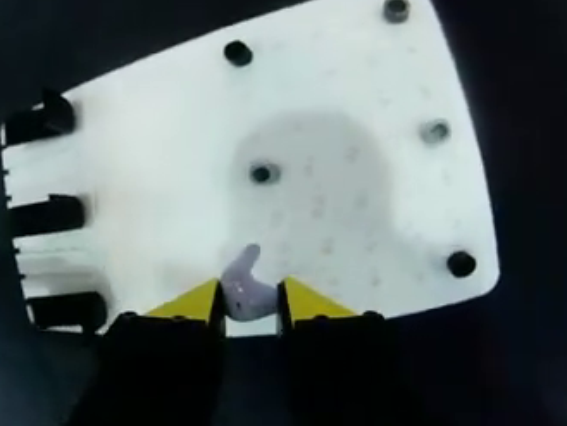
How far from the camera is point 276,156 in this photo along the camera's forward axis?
16.7 cm

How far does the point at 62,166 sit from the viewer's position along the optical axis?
0.650ft

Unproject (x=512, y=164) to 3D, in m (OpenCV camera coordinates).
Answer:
(0.108, -0.018, 0.147)

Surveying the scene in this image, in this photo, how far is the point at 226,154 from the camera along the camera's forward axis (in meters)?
0.17

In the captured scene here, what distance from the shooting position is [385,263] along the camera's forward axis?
0.16 metres

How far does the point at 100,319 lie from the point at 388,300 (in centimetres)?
16.0

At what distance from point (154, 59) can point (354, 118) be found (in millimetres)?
113

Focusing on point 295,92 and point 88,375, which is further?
point 88,375

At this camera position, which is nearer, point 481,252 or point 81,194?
point 481,252

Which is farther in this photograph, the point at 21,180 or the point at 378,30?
the point at 21,180

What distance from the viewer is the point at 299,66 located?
16.1 centimetres

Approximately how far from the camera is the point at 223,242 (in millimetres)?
176

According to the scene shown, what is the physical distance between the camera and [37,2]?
0.21m

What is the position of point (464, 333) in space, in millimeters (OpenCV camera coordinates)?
(88, 63, 158)

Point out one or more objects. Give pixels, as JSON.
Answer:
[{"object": "small pale earbud", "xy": [245, 283]}]

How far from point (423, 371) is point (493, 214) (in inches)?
3.32

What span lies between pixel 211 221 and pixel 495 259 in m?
0.14

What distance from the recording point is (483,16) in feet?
0.47
